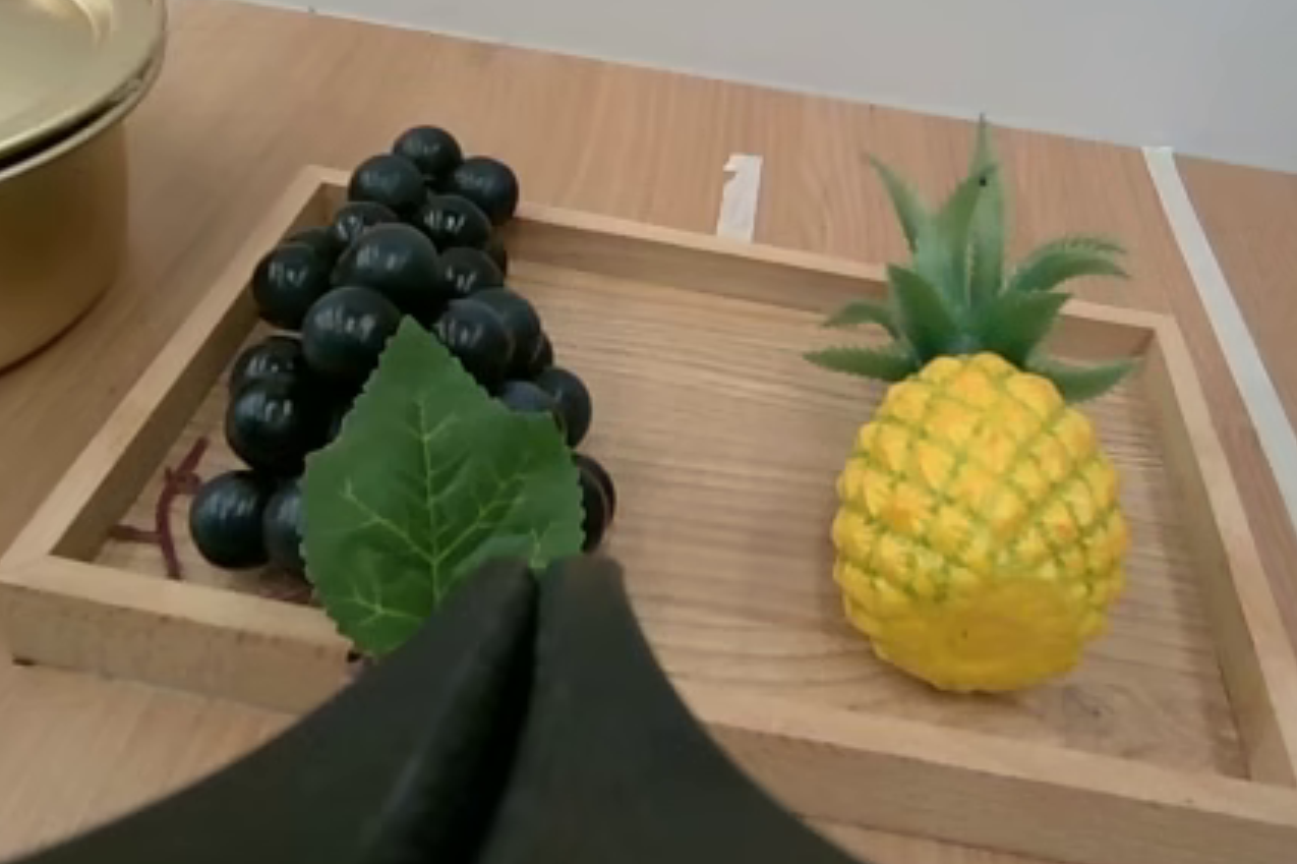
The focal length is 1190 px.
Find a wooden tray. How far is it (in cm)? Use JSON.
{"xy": [1173, 764], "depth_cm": 24.2}
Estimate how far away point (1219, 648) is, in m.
0.265
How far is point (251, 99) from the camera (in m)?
0.430
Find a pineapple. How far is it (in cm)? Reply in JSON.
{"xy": [984, 535], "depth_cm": 21.5}
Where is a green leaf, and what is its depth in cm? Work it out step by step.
Pixel: (434, 474)
Opposite edges: (346, 634), (508, 411)
Size in the image = sqrt((508 - 346)^2 + (634 - 411)^2) = 276 px
Physical size: about 4.9 cm
Distance from the camera = focal length * physical size / size in the image = 1190 * 4.9 / 276 = 21.1 cm
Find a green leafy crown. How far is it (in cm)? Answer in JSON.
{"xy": [956, 303], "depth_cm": 27.9}
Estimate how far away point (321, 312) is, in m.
0.237
